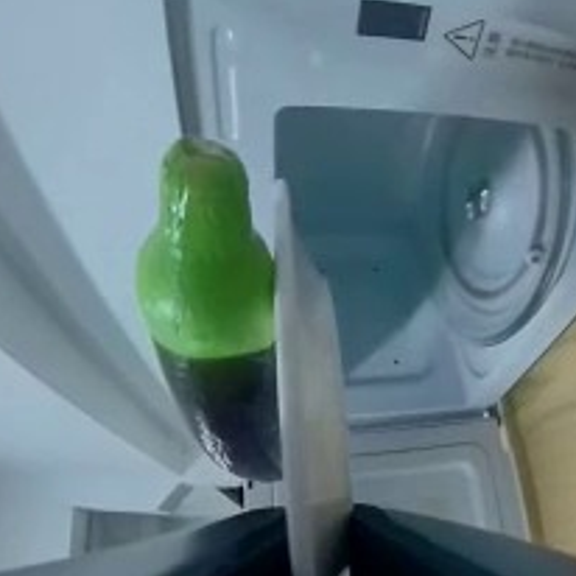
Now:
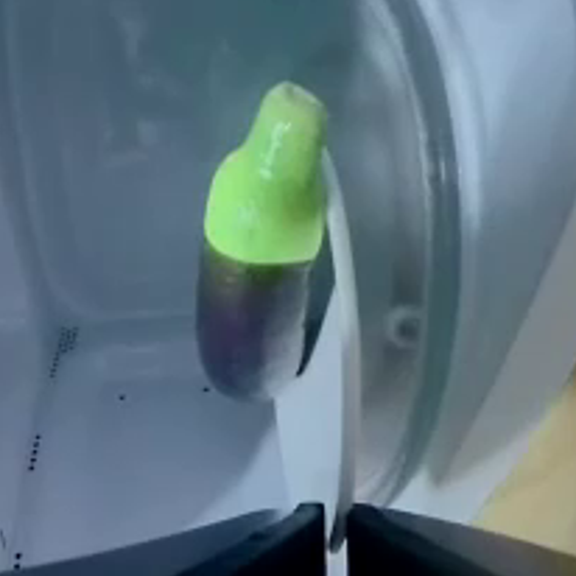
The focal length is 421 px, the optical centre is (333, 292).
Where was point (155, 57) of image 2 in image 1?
hidden
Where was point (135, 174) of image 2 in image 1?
[353, 127]
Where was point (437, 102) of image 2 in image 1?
[565, 186]
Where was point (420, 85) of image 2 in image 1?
[560, 175]
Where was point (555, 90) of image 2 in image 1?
out of view
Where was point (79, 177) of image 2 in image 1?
[317, 126]
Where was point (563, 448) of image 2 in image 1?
out of view
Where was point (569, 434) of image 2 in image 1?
out of view
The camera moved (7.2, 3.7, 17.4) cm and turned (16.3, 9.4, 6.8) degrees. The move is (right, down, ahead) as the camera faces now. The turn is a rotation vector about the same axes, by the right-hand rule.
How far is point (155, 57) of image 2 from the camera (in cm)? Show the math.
Match in image 1: hidden, so can't triangulate
Estimated depth ≈ 22.7 cm
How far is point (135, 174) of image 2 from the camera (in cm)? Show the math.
Match in image 1: (353, 127)
Lens distortion: too large to triangulate
Estimated depth ≈ 26.8 cm
